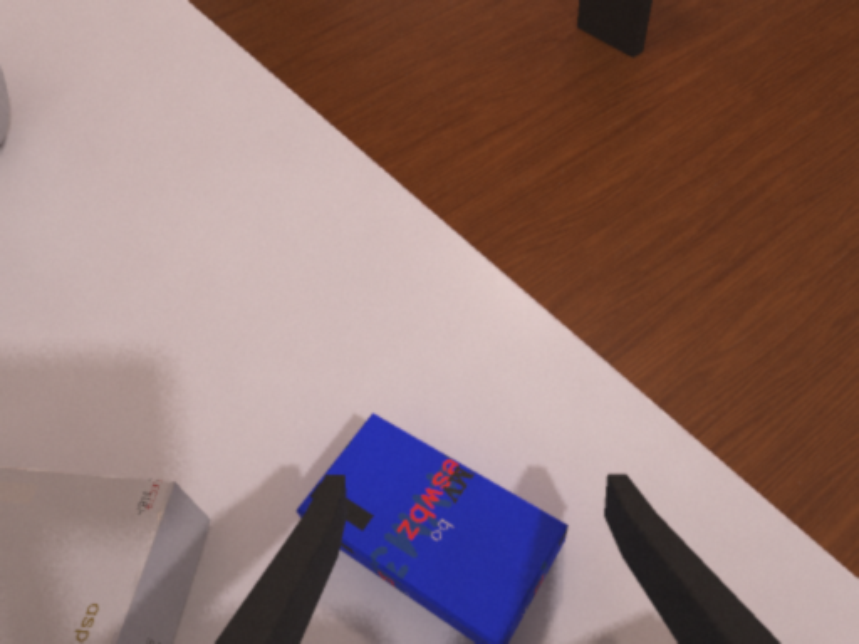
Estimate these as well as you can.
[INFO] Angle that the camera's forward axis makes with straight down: 37°
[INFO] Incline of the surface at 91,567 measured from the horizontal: 0°
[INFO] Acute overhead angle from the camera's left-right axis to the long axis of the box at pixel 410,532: 34°
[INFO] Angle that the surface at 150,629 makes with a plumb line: 0°
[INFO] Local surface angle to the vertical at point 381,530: 90°
